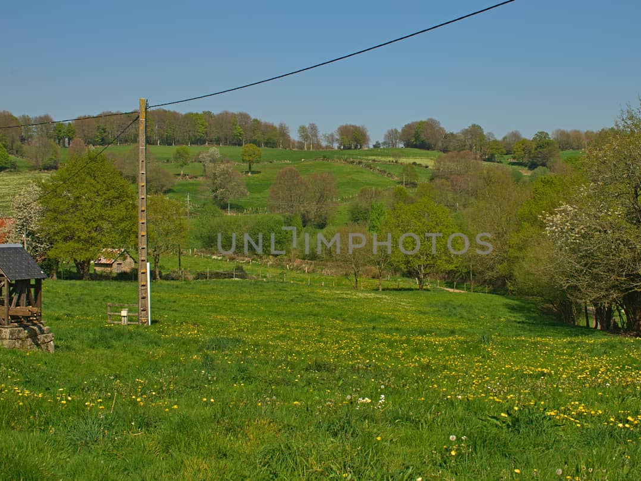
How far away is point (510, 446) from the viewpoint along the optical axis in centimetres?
651

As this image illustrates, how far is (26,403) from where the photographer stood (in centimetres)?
857

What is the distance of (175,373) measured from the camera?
13262mm

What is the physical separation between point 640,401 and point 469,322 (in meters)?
27.5

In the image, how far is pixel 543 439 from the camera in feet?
22.0

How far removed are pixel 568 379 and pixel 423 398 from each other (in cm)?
457

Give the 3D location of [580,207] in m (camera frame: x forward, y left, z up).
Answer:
(32.39, -14.37, 1.83)

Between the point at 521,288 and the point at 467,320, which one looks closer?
the point at 467,320

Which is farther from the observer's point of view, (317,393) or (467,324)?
(467,324)

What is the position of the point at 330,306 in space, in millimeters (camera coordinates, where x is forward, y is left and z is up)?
(42177, -766, -4611)

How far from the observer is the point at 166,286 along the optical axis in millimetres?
52297

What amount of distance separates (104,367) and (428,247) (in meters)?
53.0

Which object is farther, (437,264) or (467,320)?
(437,264)

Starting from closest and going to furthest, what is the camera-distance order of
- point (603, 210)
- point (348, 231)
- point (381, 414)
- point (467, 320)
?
point (381, 414) < point (603, 210) < point (467, 320) < point (348, 231)

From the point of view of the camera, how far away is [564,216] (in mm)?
35957

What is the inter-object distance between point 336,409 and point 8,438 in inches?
155

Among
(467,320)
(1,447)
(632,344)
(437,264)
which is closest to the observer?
(1,447)

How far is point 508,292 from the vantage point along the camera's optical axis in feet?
222

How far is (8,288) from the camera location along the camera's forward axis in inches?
652

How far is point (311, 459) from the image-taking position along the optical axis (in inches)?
234

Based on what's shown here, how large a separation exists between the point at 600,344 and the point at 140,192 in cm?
1837

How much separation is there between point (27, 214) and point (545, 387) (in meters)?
64.7

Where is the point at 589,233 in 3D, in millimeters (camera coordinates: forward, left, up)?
(30546, -14033, 357)
